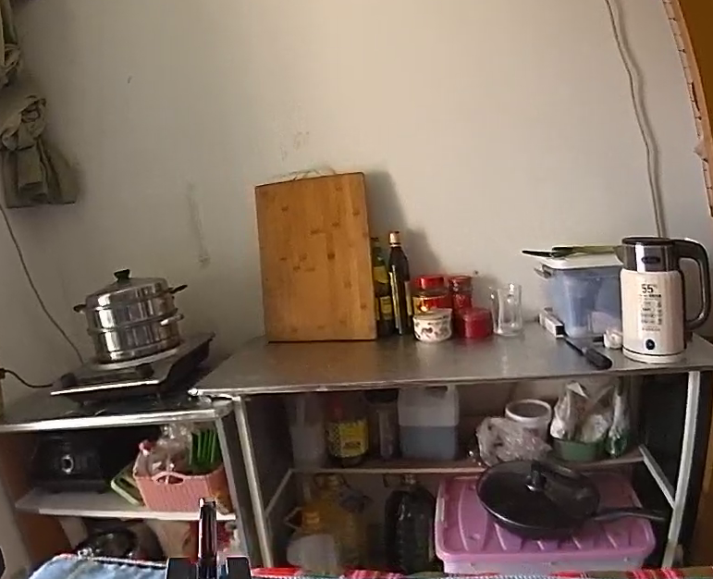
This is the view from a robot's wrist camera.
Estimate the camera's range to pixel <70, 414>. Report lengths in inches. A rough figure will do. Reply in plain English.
Pixel <70, 414> appears at a camera distance of 48 inches.
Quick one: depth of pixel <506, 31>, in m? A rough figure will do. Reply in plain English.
The depth of pixel <506, 31> is 1.43 meters.
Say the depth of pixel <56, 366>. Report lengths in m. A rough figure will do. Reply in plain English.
The range from the camera to pixel <56, 366> is 1.57 meters.
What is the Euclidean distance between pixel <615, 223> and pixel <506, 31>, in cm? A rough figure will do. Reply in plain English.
Between pixel <615, 223> and pixel <506, 31>, the distance is 57 centimeters.
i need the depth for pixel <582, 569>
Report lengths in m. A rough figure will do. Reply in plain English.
The camera sees pixel <582, 569> at a depth of 1.08 meters.
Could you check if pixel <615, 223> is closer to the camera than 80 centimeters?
Nope
